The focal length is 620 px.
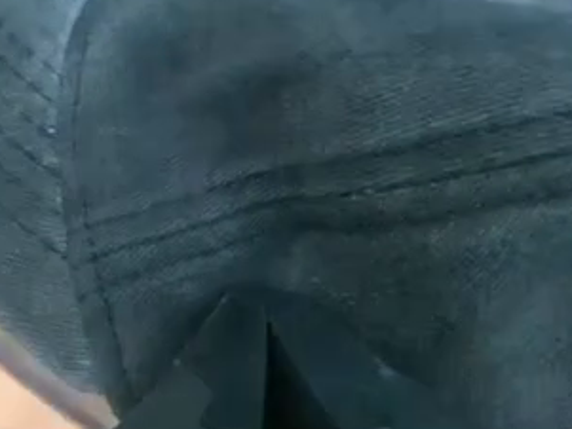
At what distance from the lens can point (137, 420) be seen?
6.1cm

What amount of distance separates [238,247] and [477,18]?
5.7 centimetres

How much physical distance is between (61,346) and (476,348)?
0.071 meters

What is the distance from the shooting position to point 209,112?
108mm

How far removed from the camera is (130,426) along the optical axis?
0.195 ft

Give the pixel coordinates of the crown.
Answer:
(379,78)

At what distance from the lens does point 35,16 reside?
0.120 meters

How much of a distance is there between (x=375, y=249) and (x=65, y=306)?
54 millimetres

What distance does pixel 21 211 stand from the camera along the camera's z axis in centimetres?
10.8

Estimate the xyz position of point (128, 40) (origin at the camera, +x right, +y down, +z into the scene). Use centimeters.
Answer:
(-3.1, -3.4, 11.6)

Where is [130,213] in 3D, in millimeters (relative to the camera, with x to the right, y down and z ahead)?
(-27, 0, 105)

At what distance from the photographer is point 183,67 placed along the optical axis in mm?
111

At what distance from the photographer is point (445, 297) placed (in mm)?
105

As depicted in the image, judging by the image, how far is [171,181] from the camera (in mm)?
105

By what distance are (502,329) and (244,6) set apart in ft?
0.233
